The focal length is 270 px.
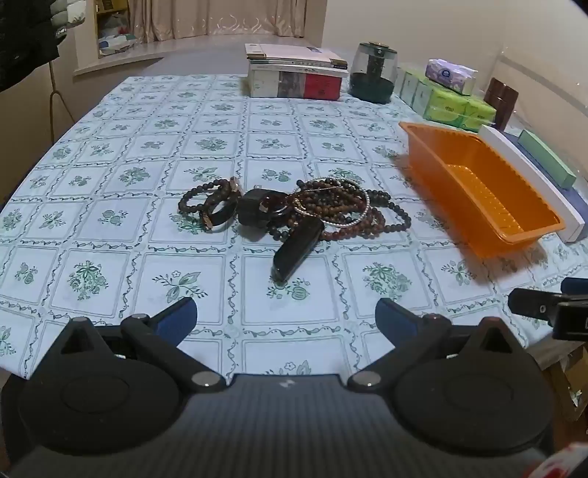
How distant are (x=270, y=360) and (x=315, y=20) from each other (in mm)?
1686

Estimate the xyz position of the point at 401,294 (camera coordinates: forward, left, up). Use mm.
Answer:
(234, -105, -56)

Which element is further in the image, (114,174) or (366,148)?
(366,148)

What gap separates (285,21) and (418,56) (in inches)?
37.92

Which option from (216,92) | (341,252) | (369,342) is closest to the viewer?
(369,342)

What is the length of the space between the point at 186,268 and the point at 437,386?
0.22 meters

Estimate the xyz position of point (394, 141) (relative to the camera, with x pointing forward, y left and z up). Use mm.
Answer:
(449, -193, 167)

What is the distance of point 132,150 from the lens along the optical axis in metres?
0.36

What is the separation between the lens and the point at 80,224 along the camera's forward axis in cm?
24.9

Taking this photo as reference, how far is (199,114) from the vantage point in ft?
1.51

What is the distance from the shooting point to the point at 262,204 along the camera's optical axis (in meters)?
0.26

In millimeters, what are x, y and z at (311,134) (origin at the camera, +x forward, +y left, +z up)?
(433, -40, 165)

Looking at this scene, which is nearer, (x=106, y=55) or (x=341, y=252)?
(x=341, y=252)

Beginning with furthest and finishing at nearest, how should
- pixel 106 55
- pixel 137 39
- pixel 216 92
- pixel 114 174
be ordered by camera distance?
1. pixel 137 39
2. pixel 106 55
3. pixel 216 92
4. pixel 114 174

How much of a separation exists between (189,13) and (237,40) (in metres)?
0.56

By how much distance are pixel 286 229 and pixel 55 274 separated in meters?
0.25

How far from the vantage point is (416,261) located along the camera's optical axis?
0.26m

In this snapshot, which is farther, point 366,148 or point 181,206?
point 366,148

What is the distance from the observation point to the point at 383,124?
0.48 meters

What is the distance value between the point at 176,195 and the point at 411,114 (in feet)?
1.84

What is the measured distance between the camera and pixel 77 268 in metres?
0.21

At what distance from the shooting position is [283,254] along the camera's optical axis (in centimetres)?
23.4

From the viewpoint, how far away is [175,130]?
1.338 ft
